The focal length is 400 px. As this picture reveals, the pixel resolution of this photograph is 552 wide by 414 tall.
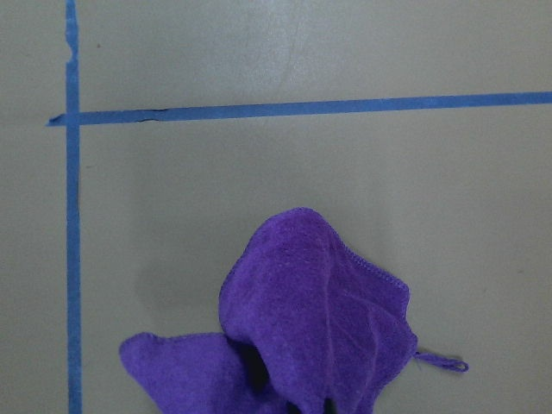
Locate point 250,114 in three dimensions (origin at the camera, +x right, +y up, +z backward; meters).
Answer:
(-0.021, 0.072, -0.312)

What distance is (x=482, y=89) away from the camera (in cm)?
32.3

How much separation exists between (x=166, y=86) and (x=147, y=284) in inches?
5.98

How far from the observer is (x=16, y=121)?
0.302 metres

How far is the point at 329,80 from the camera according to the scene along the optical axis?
1.040 feet

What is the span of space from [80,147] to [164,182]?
69mm

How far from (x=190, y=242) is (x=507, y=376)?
26.1 cm

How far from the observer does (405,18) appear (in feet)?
1.066

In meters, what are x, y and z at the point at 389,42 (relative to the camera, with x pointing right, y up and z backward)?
(0.091, 0.132, -0.322)

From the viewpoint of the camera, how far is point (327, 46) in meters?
0.320

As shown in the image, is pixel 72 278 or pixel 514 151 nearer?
pixel 72 278

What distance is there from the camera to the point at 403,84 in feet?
1.049

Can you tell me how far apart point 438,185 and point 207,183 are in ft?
0.592

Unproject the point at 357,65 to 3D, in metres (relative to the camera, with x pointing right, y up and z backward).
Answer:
(0.064, 0.112, -0.319)

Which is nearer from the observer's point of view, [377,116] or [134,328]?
[134,328]

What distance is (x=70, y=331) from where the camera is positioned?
0.953ft

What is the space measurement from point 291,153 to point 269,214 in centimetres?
5.0

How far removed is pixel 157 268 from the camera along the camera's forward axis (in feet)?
0.977

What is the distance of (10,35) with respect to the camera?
1.009 feet

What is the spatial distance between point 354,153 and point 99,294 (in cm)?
22.0
